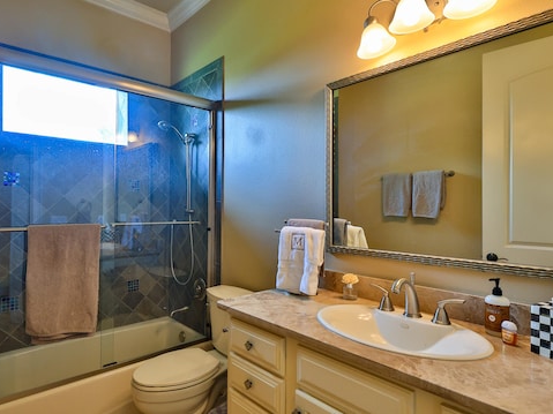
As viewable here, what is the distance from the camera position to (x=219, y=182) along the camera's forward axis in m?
2.39

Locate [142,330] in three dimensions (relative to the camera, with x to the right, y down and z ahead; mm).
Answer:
(-1001, 919, 2315)

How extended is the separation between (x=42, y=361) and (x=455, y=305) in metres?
2.26

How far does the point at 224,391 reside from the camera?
6.21 ft

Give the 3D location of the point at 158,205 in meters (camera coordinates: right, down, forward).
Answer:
(-0.95, -0.01, 2.50)

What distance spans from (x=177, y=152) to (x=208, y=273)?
3.33ft

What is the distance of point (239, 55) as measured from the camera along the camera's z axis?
2205 mm

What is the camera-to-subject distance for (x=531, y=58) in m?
1.12

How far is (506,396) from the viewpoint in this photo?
0.73 m

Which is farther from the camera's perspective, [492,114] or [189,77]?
[189,77]

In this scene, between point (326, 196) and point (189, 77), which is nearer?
point (326, 196)

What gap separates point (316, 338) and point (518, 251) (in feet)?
2.38

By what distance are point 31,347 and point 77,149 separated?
1335mm

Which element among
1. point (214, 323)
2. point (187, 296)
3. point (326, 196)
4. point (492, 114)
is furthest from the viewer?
point (187, 296)

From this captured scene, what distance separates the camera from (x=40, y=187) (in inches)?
79.0

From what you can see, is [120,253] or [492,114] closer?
[492,114]

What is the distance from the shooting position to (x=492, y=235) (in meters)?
1.18

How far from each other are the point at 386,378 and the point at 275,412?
482 mm

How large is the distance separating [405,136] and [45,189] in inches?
85.8

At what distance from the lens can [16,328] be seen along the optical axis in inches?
74.3

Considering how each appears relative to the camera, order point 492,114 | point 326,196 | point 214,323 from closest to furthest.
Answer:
point 492,114
point 326,196
point 214,323

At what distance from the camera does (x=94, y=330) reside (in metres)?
2.02

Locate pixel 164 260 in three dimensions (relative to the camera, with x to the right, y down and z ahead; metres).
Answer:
(-0.92, 0.43, 2.55)
